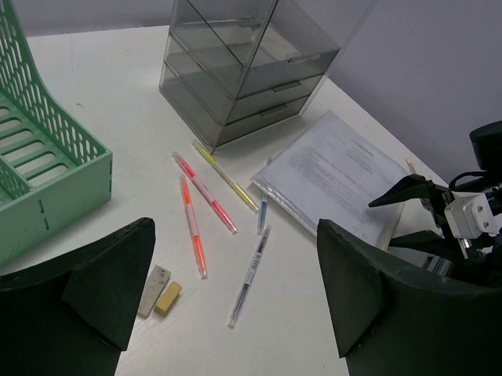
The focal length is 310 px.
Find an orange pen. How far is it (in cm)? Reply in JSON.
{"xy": [187, 200], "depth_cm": 42.8}
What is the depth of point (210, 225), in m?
0.423
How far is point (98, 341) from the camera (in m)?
0.095
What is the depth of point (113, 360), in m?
0.106
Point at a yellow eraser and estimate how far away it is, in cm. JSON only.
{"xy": [166, 301], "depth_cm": 32.8}
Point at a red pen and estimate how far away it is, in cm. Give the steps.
Position in the image: (180, 160)
Edges: (174, 152), (236, 232)
Apparent span = √((236 − 174)² + (232 − 152)²) = 101 px
Real span ≈ 15.5 cm
Depth = focal length × real span / apparent span = 310 × 15.5 / 101 = 47.6 cm
